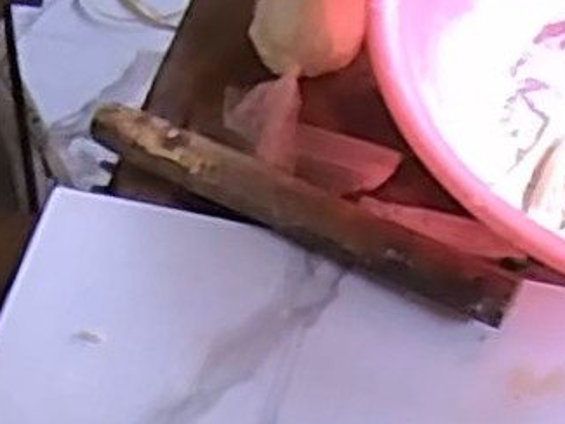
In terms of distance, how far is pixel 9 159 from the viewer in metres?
1.33

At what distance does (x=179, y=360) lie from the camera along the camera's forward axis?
0.69 metres

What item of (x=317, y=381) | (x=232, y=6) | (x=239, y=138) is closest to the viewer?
(x=317, y=381)

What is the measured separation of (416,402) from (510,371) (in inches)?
2.43

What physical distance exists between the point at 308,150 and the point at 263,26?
99 millimetres

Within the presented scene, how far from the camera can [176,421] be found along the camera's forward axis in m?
0.67

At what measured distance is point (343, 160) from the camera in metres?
0.78

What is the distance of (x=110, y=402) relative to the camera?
67.8 cm

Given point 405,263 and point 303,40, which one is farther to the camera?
point 303,40

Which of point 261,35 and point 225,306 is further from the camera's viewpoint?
point 261,35

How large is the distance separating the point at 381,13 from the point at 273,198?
140mm

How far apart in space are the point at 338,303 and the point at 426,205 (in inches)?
3.80

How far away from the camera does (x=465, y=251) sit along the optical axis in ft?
2.37

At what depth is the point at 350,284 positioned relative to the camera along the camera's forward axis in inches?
28.24

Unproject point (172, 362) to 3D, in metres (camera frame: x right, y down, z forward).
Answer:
(-0.066, 0.091, 0.693)

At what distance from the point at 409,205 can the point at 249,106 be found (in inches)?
5.15

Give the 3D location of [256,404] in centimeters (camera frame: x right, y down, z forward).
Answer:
(-1.5, 11.3, 67.4)

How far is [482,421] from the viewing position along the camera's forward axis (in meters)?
0.67

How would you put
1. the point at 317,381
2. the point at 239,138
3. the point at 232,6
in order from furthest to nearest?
the point at 232,6 > the point at 239,138 > the point at 317,381

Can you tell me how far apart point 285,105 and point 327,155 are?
0.156ft

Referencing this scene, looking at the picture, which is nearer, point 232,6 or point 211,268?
point 211,268

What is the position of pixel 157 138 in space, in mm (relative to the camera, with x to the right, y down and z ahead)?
(-84, -50, 755)

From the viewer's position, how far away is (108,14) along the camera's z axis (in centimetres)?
197.6
